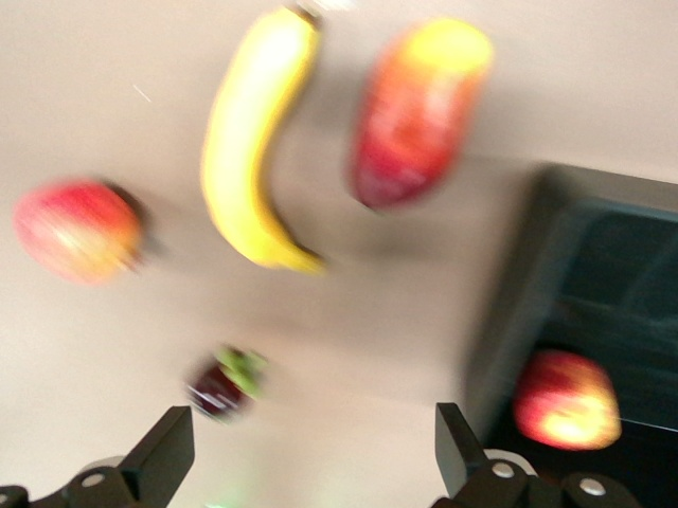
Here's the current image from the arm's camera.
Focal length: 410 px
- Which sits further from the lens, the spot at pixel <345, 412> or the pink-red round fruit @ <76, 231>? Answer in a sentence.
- Between the spot at pixel <345, 412> and the pink-red round fruit @ <76, 231>, the one that lies farther from the camera is the spot at pixel <345, 412>.
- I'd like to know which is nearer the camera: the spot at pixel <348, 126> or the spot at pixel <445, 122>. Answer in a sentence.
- The nearer to the camera, of the spot at pixel <348, 126> and the spot at pixel <445, 122>, is the spot at pixel <445, 122>.
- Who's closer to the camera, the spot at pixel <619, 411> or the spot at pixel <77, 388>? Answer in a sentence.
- Weighing the spot at pixel <619, 411> against the spot at pixel <77, 388> for camera distance, the nearer is the spot at pixel <619, 411>.
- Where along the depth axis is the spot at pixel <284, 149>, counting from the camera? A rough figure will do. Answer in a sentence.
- In this image, the depth of the spot at pixel <284, 149> is roughly 31 centimeters.
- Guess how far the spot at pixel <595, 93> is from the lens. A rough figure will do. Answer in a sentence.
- The distance from the camera to the spot at pixel <595, 93> is 26 centimeters.
